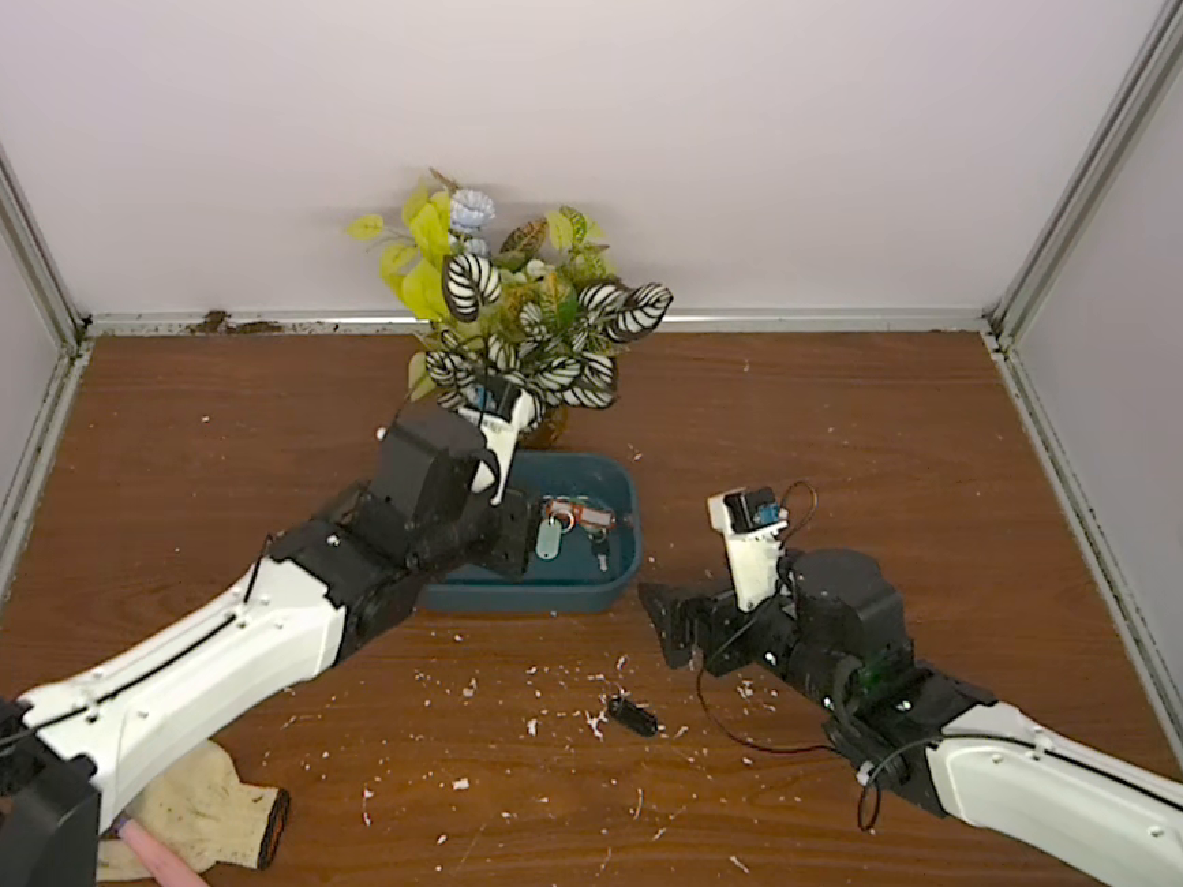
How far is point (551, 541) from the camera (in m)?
1.028
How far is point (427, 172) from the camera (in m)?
1.018
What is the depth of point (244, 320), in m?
1.288
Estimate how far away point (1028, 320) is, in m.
1.234
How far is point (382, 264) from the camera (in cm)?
100.3
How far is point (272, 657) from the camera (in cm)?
54.7
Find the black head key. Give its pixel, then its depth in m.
(626, 713), 0.909 m
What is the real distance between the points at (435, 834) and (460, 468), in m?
0.385
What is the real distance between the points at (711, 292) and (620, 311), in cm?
34.4
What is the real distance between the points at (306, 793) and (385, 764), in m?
0.073
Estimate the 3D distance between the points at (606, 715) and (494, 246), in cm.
47.3
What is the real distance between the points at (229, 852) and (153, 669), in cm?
41.1
